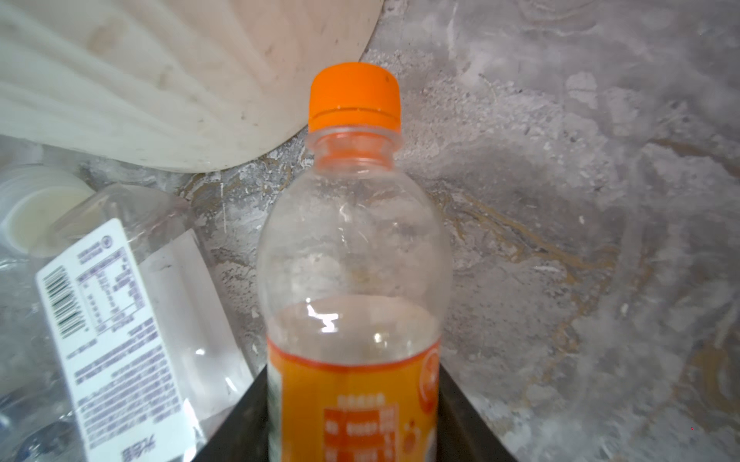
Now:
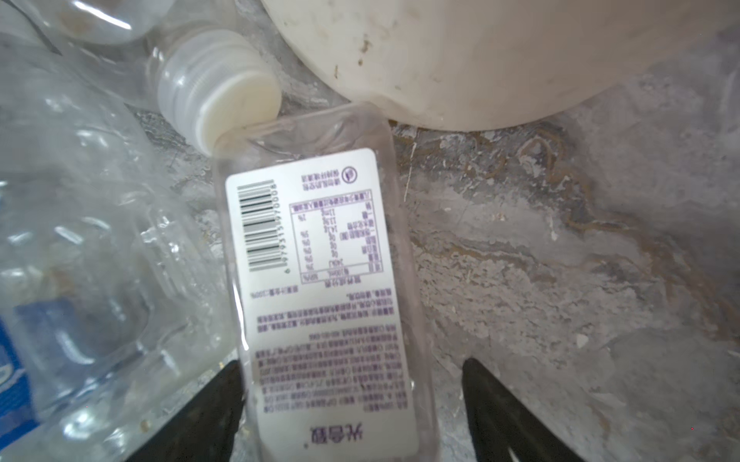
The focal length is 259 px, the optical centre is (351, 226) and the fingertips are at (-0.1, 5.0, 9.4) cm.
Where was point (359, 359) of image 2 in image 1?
[145, 381]
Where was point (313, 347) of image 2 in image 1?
[115, 383]
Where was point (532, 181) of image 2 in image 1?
[316, 181]
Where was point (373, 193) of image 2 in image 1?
[125, 249]
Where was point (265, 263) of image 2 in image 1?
[71, 329]
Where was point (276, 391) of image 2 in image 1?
[96, 428]
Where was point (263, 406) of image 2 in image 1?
[89, 444]
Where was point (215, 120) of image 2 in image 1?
[21, 230]
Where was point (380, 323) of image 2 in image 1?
[153, 347]
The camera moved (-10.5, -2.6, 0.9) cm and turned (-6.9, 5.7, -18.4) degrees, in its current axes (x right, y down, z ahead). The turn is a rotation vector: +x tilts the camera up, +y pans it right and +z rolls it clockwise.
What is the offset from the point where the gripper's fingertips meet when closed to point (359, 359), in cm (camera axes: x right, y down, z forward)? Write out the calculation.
In image 1: (145, 381)
Lens distortion: small
With the camera's turn undone = (145, 381) rotated by (6.9, -5.7, 18.4) degrees = (75, 276)
Disparity in x = 75 - 359 = -284 px
Pixels from centre = 75 - 351 = -276 px
Depth = (focal length × move right - pixels from centre × move ahead) / disparity = (259 × (-10.5) - (-276) × 0.9) / (-284) = (-2719.5 - (-248.4)) / (-284) = -2471.1 / (-284) = 8.7 cm
Right of the camera ≈ 0.3 cm
Down from the camera ≈ 4.2 cm
Offset = (right, down, depth) - fingertips = (0.3, 4.2, 8.7) - (-0.1, 5.0, 9.4) = (0.4, -0.8, -0.7) cm
Is that point where the fingertips would close? maybe
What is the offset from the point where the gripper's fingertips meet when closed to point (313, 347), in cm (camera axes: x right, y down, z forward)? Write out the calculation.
In image 1: (115, 383)
Lens distortion: small
With the camera's turn undone = (115, 383) rotated by (6.9, -5.7, 18.4) degrees = (40, 269)
Disparity in x = 40 - 313 = -273 px
Pixels from centre = 40 - 351 = -311 px
Depth = (focal length × move right - pixels from centre × move ahead) / disparity = (259 × (-10.5) - (-311) × 0.9) / (-273) = (-2719.5 - (-279.9)) / (-273) = -2439.6 / (-273) = 8.9 cm
Right of the camera ≈ -1.3 cm
Down from the camera ≈ 3.9 cm
Offset = (right, down, depth) - fingertips = (-1.3, 3.9, 8.9) - (-0.1, 5.0, 9.4) = (-1.2, -1.1, -0.5) cm
Is that point where the fingertips would close? maybe
